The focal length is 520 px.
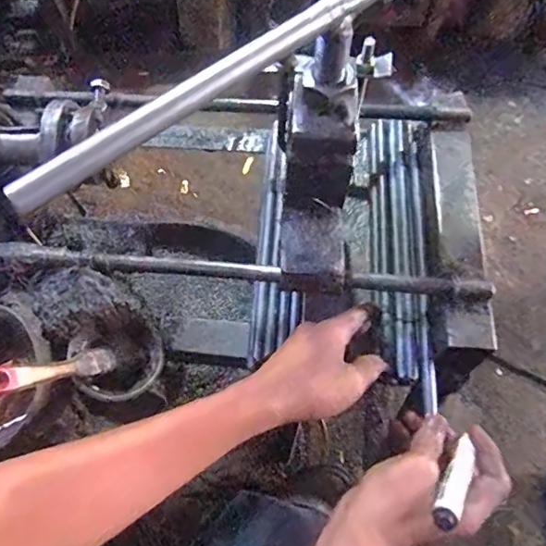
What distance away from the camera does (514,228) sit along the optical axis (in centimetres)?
136.8

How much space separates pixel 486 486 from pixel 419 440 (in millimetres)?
55

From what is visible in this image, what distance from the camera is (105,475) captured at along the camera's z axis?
13.55 inches

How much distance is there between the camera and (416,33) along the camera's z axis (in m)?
1.563

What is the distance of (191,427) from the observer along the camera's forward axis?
0.372 meters

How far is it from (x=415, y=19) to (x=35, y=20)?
1189 millimetres

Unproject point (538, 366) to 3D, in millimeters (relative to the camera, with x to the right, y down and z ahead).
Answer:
(568, 199, 1187)

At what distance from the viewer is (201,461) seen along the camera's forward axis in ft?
1.243

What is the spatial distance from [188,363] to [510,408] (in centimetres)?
85.7

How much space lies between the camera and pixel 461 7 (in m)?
1.514

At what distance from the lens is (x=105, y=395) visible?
1.541 ft

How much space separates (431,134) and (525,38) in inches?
52.54

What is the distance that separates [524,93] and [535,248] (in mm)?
524

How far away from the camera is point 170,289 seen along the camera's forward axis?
538mm

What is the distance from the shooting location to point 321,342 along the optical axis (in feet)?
1.406

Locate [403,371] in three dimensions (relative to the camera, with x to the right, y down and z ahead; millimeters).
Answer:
(117, 89, 488)

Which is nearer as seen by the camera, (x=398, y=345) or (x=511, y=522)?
(x=398, y=345)

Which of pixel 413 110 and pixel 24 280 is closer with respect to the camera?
pixel 24 280

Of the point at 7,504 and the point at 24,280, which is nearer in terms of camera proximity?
the point at 7,504

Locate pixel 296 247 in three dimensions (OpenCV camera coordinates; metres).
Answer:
(0.019, -0.023, 0.462)

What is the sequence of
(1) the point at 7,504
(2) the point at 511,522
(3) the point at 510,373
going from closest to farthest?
(1) the point at 7,504 → (2) the point at 511,522 → (3) the point at 510,373

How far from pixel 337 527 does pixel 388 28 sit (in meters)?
1.511

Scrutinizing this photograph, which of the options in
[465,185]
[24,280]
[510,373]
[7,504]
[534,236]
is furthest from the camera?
[534,236]
